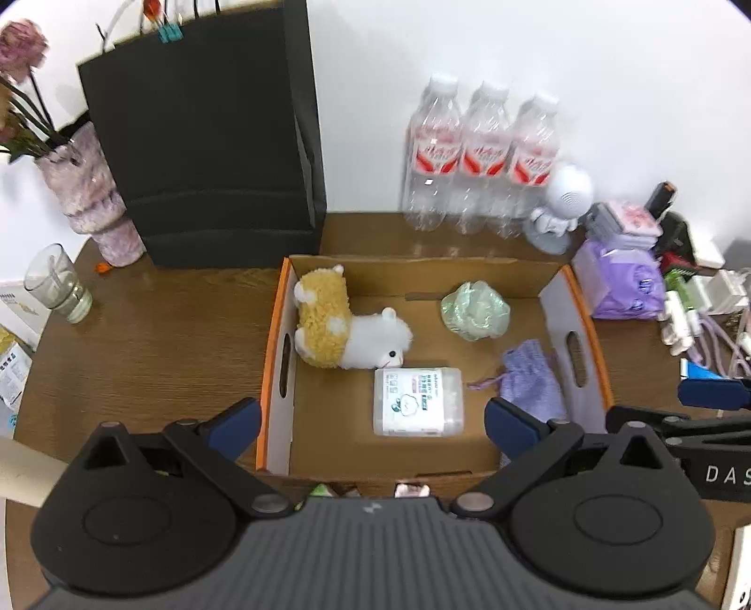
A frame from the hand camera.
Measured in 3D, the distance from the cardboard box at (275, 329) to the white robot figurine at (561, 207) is 40.3 centimeters.
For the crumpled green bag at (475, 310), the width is 6.7 centimeters.
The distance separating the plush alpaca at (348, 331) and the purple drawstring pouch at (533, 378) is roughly 19.1 centimeters.
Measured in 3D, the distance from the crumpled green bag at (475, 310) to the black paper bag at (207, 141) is 33.3 centimeters.
